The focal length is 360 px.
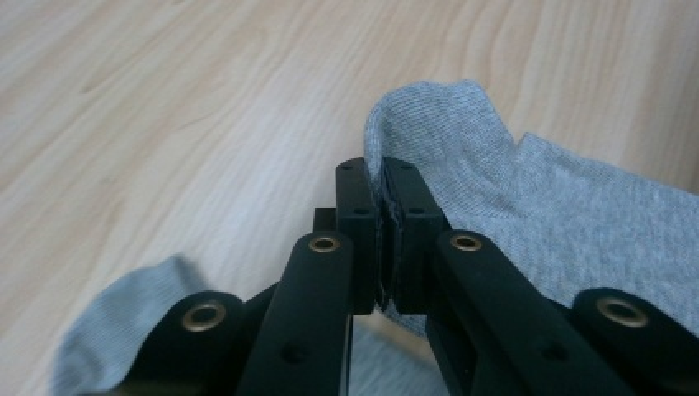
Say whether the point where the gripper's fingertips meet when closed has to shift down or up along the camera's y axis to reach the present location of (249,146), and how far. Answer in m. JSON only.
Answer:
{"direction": "up", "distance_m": 0.027}

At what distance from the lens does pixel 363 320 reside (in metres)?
0.14

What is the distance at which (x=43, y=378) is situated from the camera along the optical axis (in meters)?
0.14

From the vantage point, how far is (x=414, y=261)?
0.09m

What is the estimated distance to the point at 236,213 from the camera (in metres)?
0.16

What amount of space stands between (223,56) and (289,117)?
0.187 feet

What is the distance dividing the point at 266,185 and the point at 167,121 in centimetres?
6.5

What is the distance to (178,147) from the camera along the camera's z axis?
0.17m

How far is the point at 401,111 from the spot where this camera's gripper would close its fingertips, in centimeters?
4.4

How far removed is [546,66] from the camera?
0.19 meters

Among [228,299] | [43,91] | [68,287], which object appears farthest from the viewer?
[43,91]

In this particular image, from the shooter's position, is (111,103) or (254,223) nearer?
(254,223)

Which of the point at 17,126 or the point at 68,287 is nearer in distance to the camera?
the point at 68,287

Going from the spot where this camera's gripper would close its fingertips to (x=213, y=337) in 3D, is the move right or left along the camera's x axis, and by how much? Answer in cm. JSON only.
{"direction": "left", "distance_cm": 3.2}

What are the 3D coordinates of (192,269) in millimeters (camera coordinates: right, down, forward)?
(-66, 30, 150)

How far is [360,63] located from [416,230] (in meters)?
0.13

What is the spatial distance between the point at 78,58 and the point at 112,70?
0.02m

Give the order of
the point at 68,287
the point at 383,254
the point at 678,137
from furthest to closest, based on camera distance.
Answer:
the point at 678,137 > the point at 68,287 > the point at 383,254

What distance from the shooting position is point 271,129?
0.579 feet

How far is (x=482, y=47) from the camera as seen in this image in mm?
194

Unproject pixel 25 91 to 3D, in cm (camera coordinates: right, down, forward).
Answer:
(-17.4, -5.7, 19.0)

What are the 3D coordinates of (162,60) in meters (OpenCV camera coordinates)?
(-0.104, -0.076, 0.196)

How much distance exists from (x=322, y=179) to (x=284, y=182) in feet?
0.06

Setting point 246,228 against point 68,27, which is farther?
point 68,27

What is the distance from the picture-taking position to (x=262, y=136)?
17.5 cm

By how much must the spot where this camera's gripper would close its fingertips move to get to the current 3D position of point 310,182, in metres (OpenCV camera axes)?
(-0.028, -0.009, 0.053)

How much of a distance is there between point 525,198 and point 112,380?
17.4 centimetres
